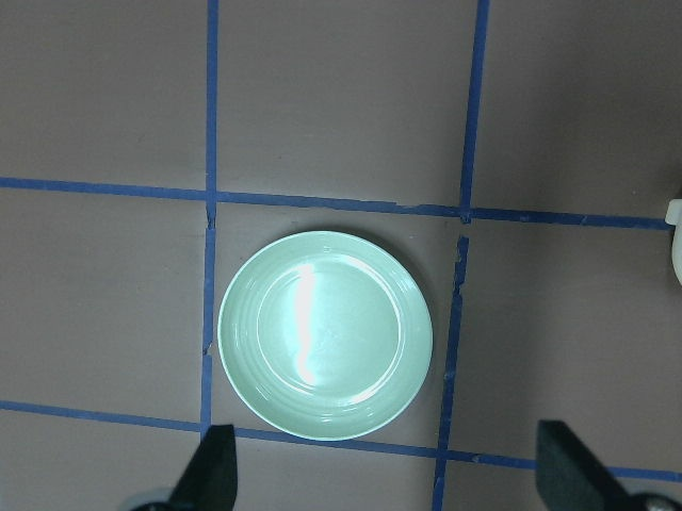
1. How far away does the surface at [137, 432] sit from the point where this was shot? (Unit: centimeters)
52.5 cm.
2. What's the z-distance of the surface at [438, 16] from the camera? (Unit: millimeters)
434 mm.
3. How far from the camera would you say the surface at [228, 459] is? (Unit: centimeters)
14.1 cm.
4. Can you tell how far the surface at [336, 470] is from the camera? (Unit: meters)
0.509 m.
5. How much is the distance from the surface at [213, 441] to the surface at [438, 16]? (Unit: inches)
16.3 in.
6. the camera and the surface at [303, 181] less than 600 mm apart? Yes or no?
Yes.
